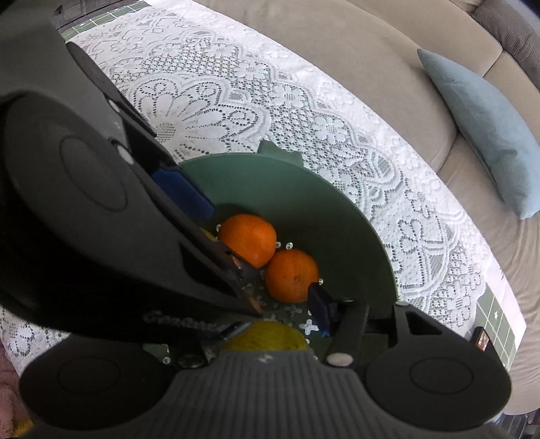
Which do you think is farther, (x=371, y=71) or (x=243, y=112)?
(x=371, y=71)

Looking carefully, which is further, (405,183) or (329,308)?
(405,183)

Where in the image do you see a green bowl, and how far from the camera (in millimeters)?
(354, 233), 168 millimeters

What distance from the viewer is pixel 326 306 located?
3.99 inches

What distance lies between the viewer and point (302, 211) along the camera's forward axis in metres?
0.185

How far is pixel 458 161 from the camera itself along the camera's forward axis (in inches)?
15.28

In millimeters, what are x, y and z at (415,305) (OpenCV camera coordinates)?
(168, 87, 238)

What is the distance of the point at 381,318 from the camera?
0.277 ft

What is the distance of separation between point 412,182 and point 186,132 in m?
0.297

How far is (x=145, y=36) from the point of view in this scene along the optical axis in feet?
1.069

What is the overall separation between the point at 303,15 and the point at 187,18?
0.279 meters

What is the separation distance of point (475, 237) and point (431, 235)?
120 mm

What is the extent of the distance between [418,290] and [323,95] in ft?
0.961

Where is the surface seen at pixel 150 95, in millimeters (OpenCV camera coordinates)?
(-150, -171, 270)

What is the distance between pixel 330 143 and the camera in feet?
0.963

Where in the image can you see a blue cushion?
(482,128)

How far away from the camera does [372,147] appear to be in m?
0.309

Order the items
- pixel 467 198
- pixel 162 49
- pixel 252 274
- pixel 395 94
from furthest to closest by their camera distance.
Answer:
pixel 395 94, pixel 467 198, pixel 162 49, pixel 252 274

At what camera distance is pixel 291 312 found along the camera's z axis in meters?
0.210
